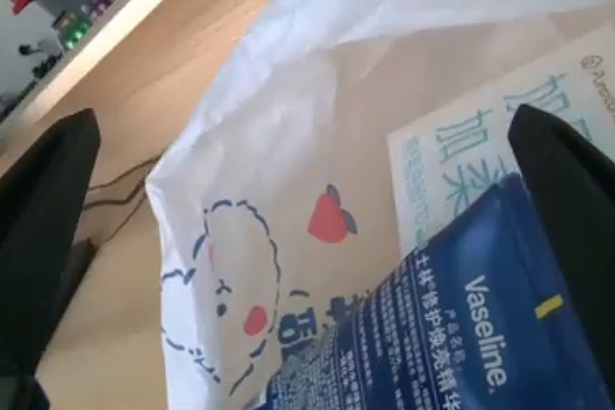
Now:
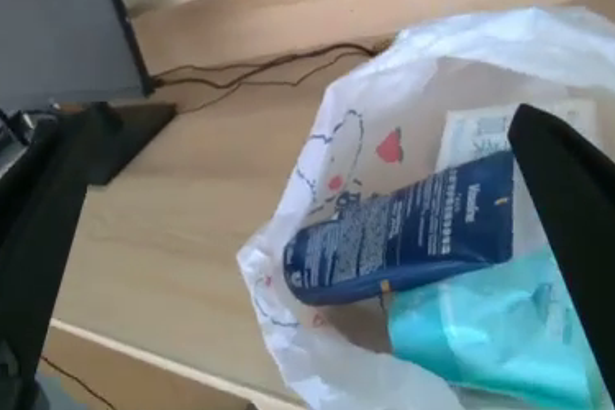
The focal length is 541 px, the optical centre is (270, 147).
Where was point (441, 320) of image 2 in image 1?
out of view
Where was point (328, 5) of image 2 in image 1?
[217, 54]
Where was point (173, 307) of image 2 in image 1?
out of view
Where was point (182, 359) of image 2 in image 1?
out of view
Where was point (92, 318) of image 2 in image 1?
out of view
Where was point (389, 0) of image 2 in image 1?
hidden
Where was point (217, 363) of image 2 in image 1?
out of view
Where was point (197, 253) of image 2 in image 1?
out of view
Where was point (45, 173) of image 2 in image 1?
on the gripper
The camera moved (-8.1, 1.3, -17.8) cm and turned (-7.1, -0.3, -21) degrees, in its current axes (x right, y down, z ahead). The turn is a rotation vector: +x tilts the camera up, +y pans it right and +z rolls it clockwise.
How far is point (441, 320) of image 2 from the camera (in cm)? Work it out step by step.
Match in image 1: out of view, so can't triangulate
Depth ~ 27.9 cm
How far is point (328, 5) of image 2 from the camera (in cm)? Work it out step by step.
Match in image 1: (217, 54)
Lens distortion: small
With the camera's turn undone = (217, 54) rotated by (7.1, 0.3, 21) degrees = (269, -28)
Parallax in x = 269 - 328 = -59 px
Pixels from centre = 269 - 270 = -1 px
Depth = (focal length * move right - pixels from centre * move ahead) / parallax = (541 * (-8.1) - (-1) * (-17.8)) / (-59) = (-4382.1 - 17.8) / (-59) = -4399.9 / (-59) = 74.6 cm
